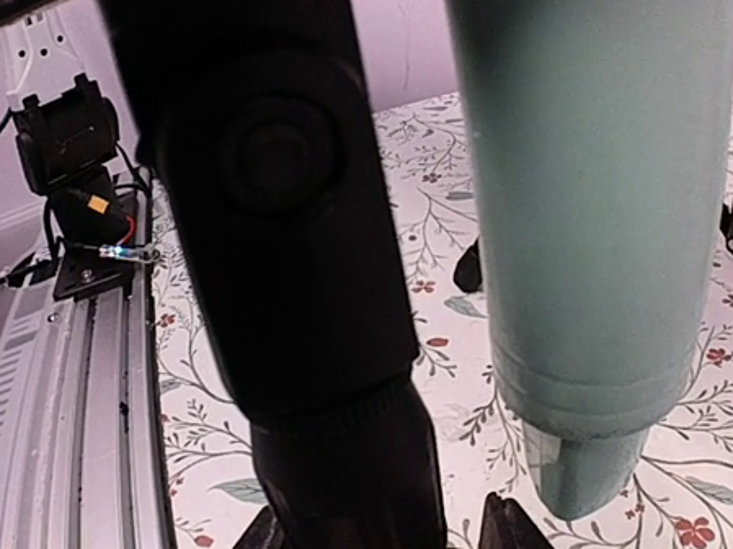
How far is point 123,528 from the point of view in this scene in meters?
0.217

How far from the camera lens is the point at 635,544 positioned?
0.568ft

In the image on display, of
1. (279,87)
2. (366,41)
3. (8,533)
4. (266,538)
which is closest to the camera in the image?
(279,87)

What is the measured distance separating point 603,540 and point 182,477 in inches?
7.28

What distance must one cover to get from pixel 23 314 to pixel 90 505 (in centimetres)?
23.6

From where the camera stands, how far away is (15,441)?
0.889 ft

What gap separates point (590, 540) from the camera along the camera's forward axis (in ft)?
0.591

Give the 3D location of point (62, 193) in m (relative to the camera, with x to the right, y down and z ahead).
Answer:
(-0.259, -0.066, 0.422)

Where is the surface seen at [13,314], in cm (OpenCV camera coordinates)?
(-29.1, 3.7, 39.7)

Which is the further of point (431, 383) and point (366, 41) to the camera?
point (366, 41)

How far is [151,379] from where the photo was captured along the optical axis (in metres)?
0.306

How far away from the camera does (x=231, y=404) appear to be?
0.280m

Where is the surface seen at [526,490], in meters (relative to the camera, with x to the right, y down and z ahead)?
(0.064, 0.088, 0.207)

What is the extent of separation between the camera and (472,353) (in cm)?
28.2

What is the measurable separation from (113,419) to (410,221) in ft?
0.820

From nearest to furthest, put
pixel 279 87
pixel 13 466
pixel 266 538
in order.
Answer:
pixel 279 87 → pixel 266 538 → pixel 13 466

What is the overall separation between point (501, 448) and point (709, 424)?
9.5cm

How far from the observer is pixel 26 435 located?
27.5 cm

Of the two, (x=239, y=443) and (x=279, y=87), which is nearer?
(x=279, y=87)

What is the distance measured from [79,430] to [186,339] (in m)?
0.091

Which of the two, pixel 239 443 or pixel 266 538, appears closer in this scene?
pixel 266 538

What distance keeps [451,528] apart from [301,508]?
0.159 m

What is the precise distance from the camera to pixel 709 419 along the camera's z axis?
210 mm
